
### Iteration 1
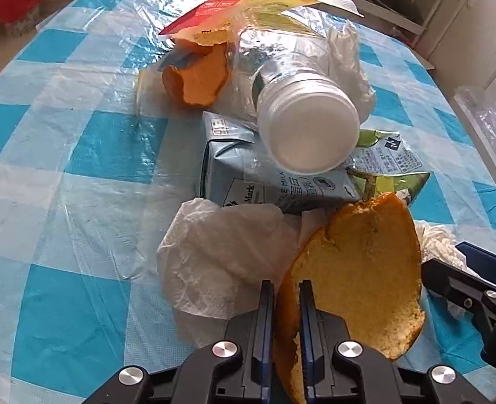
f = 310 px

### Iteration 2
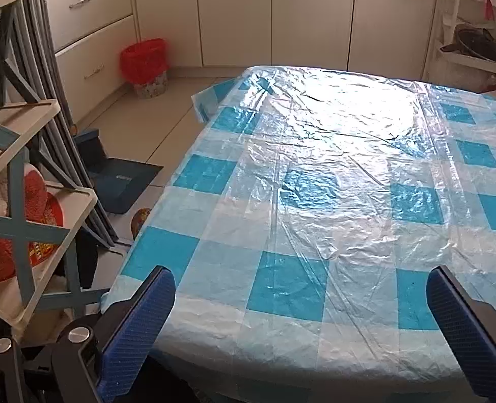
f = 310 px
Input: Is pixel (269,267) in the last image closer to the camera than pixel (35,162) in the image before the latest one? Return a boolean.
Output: false
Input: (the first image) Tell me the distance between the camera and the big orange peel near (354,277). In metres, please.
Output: 0.127
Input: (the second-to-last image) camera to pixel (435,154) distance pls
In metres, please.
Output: 0.247
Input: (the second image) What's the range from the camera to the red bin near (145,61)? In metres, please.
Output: 1.330
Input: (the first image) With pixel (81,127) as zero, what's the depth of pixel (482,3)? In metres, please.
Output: 0.441
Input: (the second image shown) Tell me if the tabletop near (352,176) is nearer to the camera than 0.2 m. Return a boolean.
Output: false
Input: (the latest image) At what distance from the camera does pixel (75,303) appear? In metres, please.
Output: 0.421
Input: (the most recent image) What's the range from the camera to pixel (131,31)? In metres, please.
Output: 1.382
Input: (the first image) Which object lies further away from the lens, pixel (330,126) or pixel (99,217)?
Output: pixel (99,217)
